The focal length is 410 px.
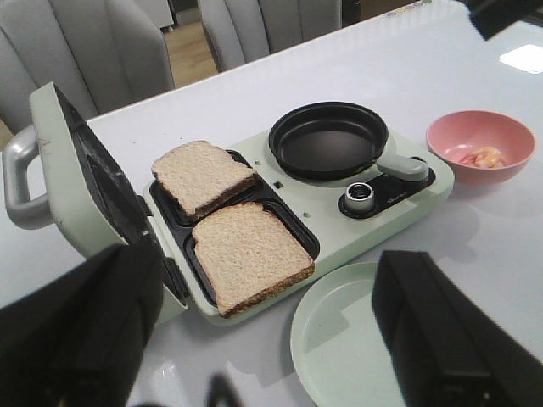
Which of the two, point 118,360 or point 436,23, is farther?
point 436,23

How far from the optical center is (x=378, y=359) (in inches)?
16.43

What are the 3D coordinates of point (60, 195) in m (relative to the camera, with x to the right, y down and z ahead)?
(-0.150, 0.008, 0.296)

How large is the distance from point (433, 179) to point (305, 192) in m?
0.16

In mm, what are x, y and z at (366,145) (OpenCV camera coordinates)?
(133, -56, 590)

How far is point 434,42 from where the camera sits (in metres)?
0.90

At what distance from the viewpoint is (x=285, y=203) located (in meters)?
0.52

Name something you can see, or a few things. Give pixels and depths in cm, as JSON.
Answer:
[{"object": "pink bowl", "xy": [479, 127], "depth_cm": 61.5}]

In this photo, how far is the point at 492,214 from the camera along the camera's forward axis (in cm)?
54.0

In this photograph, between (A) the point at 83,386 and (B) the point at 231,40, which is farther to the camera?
(B) the point at 231,40

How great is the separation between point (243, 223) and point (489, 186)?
345mm

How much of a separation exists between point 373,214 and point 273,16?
3.650 feet

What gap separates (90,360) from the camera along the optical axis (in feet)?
0.24

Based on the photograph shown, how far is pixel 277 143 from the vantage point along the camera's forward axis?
0.60 metres

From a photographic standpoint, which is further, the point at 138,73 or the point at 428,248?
the point at 138,73

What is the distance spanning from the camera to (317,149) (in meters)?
0.60

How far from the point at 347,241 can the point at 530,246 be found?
0.738 ft

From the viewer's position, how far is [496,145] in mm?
603
